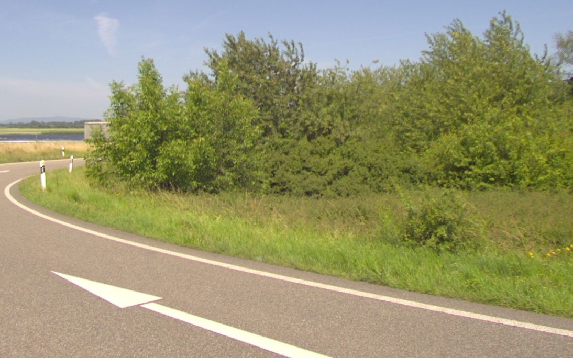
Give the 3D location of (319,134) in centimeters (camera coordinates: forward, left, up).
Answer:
(2803, -169, 232)

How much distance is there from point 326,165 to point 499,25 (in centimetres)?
1504

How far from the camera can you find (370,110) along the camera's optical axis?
86.0 feet

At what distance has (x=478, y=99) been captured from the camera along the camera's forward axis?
86.3ft

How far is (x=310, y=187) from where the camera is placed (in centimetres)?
2173

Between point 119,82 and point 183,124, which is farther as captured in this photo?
point 183,124

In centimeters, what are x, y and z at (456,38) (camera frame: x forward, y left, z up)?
(3223, -1011, 822)

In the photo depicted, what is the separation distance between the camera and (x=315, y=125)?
89.5 feet

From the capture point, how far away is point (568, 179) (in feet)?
74.1

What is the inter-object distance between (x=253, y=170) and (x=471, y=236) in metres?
12.4

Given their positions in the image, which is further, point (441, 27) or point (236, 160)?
point (441, 27)

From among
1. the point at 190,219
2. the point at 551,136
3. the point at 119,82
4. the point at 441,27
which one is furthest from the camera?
the point at 441,27

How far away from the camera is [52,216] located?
11979mm

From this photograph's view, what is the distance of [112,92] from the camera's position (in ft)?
54.9

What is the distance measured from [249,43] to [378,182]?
10.9 m

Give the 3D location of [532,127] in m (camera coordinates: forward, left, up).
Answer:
(25.46, -11.20, 2.37)

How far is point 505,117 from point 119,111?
1545cm

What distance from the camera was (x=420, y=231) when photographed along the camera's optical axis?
796 cm

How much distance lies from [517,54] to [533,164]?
8763mm

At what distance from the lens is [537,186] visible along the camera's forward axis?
2096cm

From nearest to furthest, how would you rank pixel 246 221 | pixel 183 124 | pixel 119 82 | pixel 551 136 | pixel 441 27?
1. pixel 246 221
2. pixel 119 82
3. pixel 183 124
4. pixel 551 136
5. pixel 441 27

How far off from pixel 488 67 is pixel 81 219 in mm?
23595

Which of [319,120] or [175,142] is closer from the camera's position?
[175,142]
